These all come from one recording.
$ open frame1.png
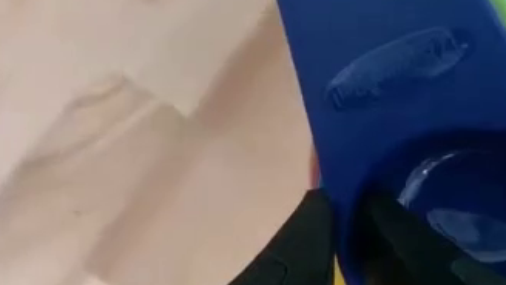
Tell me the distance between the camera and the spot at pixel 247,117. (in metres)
About 0.242 m

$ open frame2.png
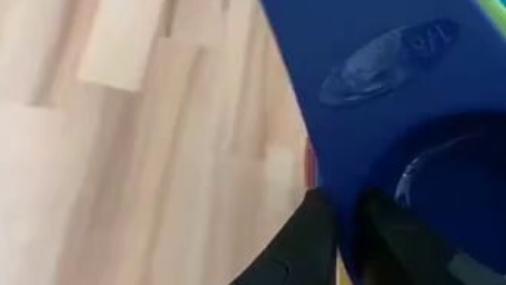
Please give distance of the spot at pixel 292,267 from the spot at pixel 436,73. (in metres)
About 0.050 m

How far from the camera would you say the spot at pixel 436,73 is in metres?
About 0.095 m

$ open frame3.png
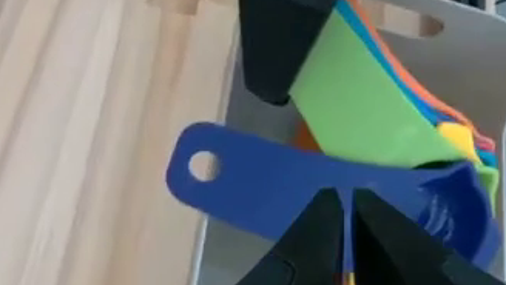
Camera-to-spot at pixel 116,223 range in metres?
About 0.260 m

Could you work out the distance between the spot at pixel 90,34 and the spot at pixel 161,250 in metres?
About 0.122 m

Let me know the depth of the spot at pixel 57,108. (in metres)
About 0.266 m

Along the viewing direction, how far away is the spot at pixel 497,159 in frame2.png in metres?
About 0.103 m

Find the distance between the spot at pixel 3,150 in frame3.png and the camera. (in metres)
About 0.254 m

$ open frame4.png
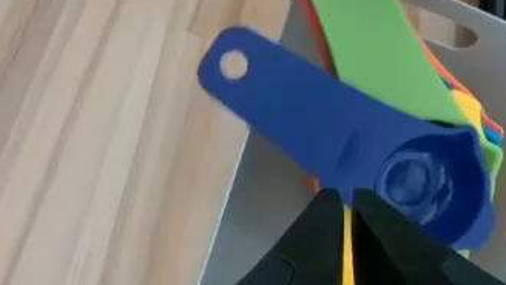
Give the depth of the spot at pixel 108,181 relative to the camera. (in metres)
About 0.267 m

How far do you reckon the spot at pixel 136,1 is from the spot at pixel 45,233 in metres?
About 0.138 m

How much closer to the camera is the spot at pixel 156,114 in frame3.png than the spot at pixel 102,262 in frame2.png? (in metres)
0.046 m

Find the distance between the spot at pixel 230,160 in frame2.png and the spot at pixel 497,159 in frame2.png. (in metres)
About 0.280 m

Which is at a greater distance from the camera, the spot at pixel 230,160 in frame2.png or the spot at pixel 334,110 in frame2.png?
The spot at pixel 230,160 in frame2.png

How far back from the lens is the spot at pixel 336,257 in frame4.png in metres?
About 0.073 m

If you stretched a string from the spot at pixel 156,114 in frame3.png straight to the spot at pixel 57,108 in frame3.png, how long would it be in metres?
About 0.049 m

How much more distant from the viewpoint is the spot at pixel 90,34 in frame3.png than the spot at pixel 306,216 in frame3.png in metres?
About 0.190 m

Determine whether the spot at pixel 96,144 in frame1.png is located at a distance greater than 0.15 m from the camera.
Yes

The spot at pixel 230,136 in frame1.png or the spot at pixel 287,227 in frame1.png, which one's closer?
The spot at pixel 287,227 in frame1.png

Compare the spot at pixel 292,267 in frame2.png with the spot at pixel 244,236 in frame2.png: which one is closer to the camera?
The spot at pixel 292,267 in frame2.png

